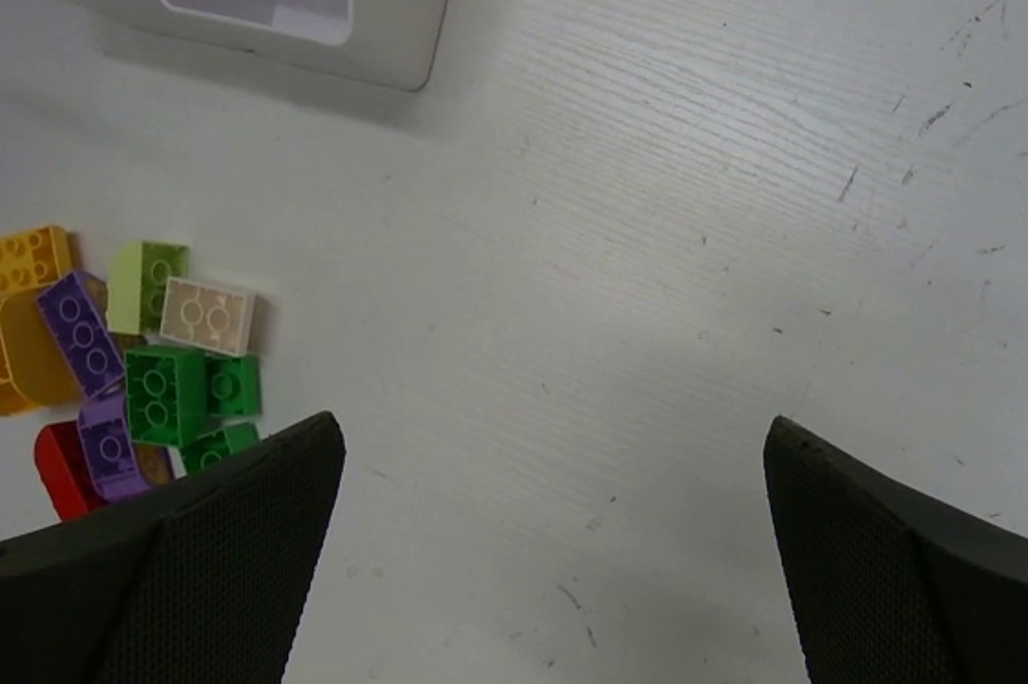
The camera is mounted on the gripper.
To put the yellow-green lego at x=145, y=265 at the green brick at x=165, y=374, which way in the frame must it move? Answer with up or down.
down

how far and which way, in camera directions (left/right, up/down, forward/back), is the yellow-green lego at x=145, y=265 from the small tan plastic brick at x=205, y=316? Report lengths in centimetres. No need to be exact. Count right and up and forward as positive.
(-3, 3, 0)

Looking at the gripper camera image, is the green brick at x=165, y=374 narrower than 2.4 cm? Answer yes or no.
no

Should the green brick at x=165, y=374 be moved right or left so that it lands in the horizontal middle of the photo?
right

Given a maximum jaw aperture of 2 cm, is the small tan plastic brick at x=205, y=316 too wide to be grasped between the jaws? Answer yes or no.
yes

